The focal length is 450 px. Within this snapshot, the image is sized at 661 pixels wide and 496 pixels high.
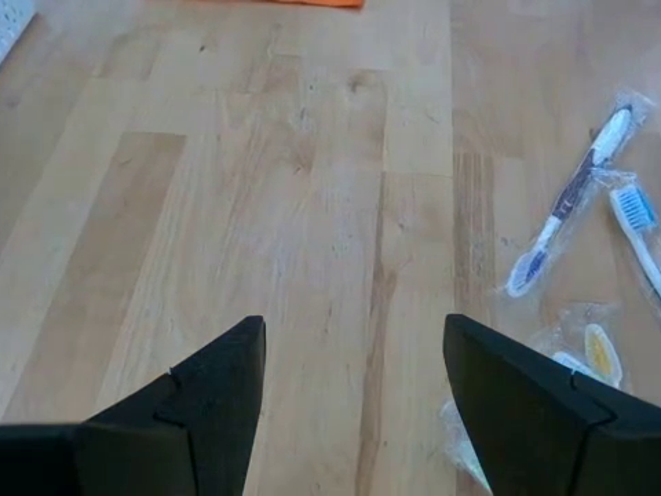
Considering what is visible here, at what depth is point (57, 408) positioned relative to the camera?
0.225m

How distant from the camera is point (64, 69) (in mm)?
349

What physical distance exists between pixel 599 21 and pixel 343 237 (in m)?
0.294

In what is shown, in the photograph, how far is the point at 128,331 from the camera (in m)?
0.246

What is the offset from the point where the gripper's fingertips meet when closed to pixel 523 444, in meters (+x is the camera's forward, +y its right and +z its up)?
(-0.036, 0.026, -0.012)

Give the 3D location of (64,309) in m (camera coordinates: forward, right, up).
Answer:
(0.252, -0.156, -0.036)

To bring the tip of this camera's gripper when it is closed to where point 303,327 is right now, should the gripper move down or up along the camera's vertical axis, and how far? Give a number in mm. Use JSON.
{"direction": "down", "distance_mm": 24}

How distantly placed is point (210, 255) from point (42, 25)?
0.940 ft

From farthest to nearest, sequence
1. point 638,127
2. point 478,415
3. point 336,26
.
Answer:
1. point 336,26
2. point 638,127
3. point 478,415

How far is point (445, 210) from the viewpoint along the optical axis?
284 millimetres

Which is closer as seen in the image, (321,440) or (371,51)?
(321,440)

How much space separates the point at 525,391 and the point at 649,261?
0.800ft

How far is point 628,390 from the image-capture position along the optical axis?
0.759 ft

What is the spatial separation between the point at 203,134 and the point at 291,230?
0.343 ft

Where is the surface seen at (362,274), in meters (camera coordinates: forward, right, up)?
(0.263, 0.019, -0.016)

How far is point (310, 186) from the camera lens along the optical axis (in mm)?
294

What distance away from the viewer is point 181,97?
0.334 m

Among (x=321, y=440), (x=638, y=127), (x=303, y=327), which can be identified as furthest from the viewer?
(x=638, y=127)

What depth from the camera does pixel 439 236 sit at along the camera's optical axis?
0.904 ft

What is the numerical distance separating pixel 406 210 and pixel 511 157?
0.084 meters

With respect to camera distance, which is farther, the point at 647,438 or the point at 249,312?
the point at 249,312

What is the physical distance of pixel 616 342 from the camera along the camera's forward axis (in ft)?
0.800

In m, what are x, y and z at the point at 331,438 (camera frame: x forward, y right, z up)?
(0.220, 0.000, -0.095)

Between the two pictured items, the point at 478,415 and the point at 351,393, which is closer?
the point at 478,415

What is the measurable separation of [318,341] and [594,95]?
271 millimetres

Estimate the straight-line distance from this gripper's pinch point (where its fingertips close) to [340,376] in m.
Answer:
0.133

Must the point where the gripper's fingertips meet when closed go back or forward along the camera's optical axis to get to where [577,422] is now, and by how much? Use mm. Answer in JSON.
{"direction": "back", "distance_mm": 49}
